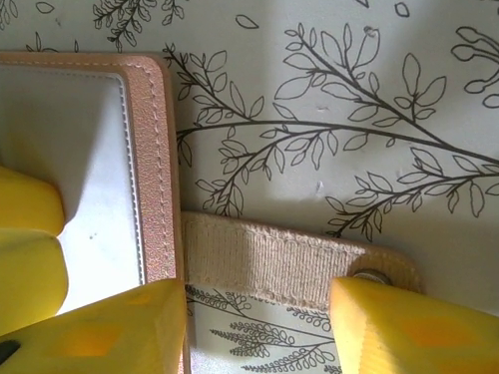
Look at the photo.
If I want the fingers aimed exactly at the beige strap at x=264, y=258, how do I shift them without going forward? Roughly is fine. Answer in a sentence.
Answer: You'd go 1 mm to the right and 4 mm up.
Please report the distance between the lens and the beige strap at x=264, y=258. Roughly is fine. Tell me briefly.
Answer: Close to 100 mm.
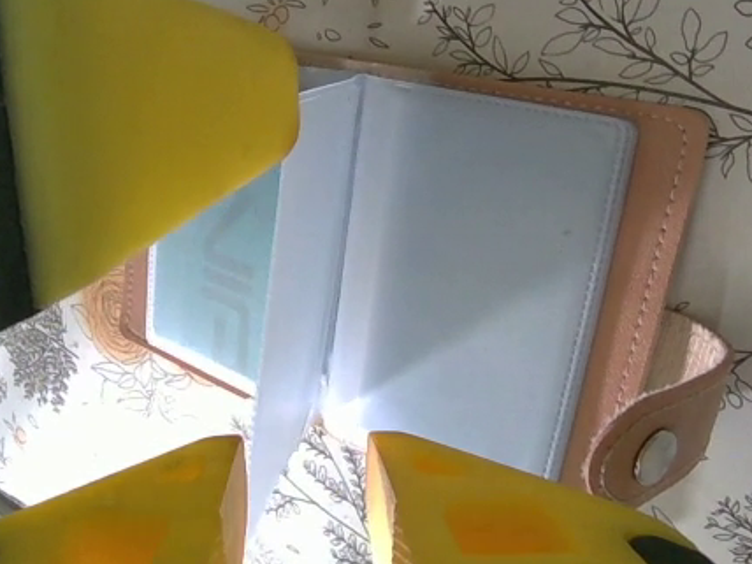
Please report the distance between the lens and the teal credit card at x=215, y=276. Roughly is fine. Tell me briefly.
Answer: Close to 203 mm.
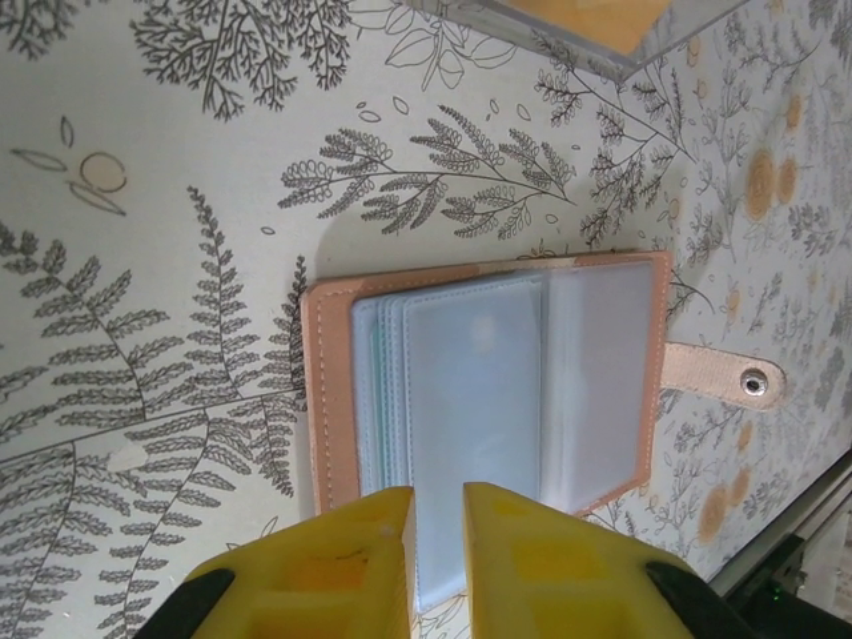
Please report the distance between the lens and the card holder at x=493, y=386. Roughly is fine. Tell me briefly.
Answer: Close to 157 mm.
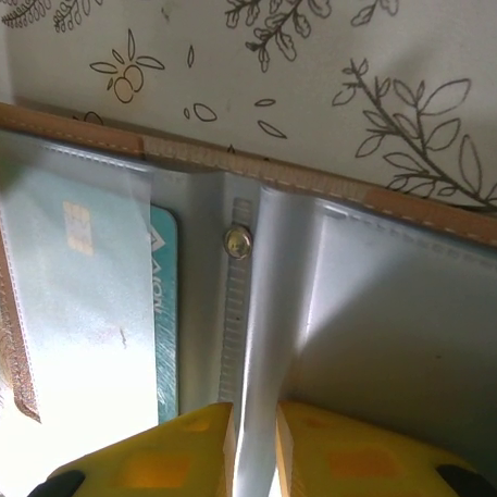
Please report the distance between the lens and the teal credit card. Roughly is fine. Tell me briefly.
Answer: Close to 87 mm.
